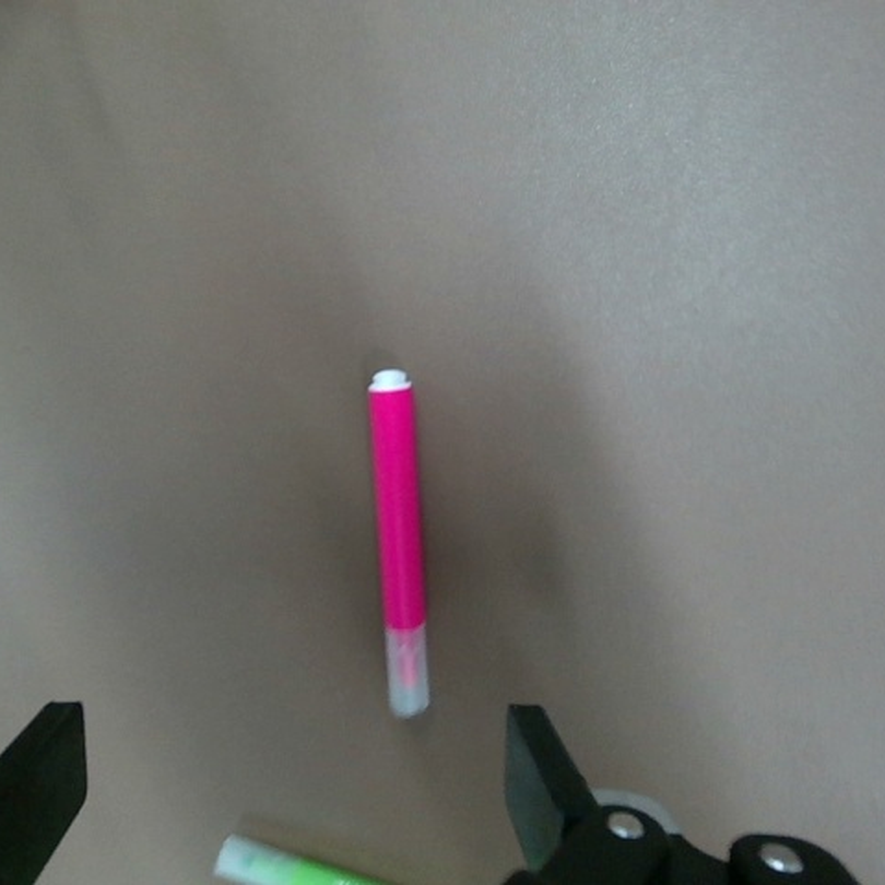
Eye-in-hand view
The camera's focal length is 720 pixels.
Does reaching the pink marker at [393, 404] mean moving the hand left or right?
Aligning the TCP with the pink marker at [393, 404] requires a shift to the right.
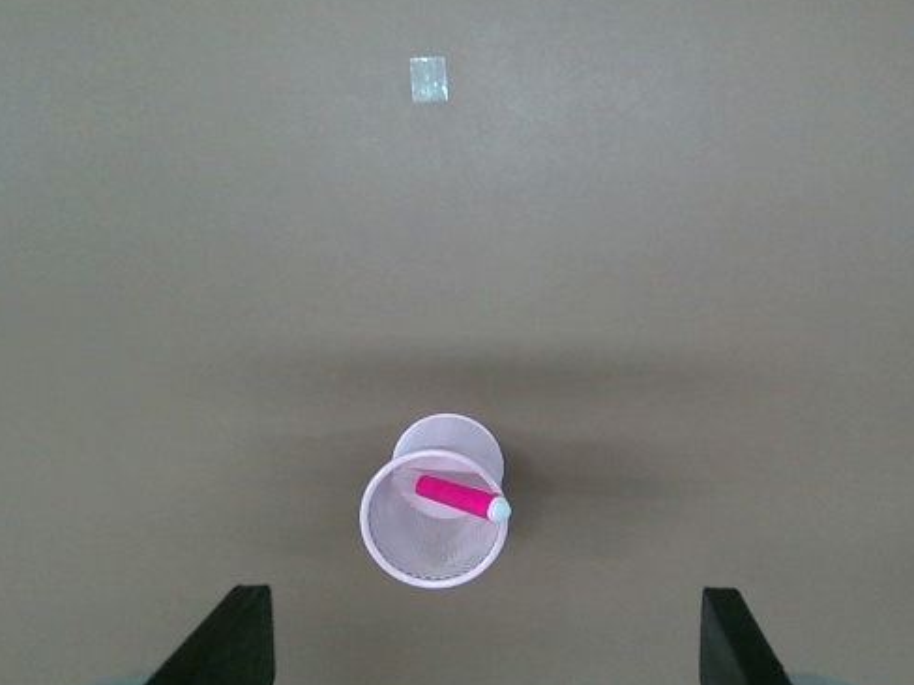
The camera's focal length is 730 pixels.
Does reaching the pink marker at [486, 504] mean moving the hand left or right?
Aligning the TCP with the pink marker at [486, 504] requires a shift to the left.
